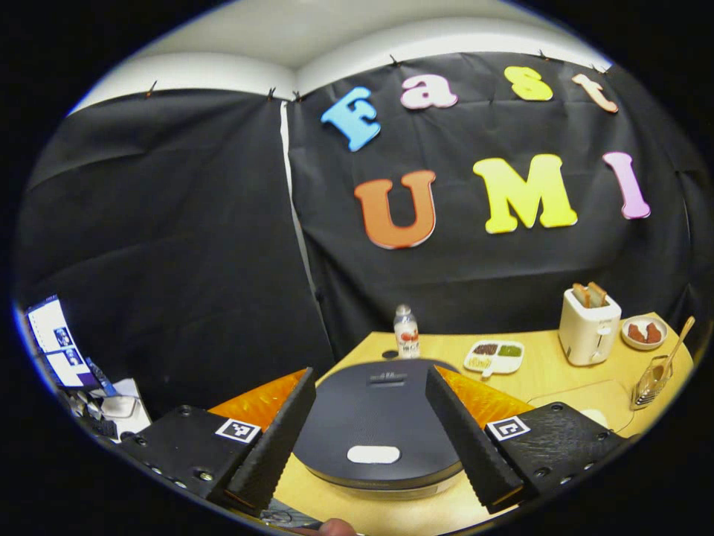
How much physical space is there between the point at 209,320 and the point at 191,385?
1.093 feet

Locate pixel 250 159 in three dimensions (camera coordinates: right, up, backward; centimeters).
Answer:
(-46.7, 52.3, -84.9)

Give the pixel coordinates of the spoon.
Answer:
[680,343]

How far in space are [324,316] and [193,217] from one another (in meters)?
0.75

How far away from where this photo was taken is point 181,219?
67.4 cm

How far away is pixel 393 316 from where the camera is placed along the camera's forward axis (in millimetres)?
857

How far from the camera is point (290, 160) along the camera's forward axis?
0.98 meters

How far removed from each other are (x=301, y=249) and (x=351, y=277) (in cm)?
31.1

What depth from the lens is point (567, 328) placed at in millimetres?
388

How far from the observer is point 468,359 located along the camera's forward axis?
52.6 centimetres

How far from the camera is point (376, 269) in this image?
87.7 cm

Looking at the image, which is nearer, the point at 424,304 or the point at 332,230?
the point at 424,304

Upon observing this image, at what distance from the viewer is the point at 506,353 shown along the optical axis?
49.1 centimetres

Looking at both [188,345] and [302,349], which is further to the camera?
[302,349]

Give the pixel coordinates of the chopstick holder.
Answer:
(651, 379)

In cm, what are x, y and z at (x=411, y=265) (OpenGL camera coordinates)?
(19.3, 1.0, -82.2)

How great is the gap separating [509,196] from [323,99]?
96.9 cm

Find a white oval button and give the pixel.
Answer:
(374, 453)

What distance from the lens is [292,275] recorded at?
102.5 cm
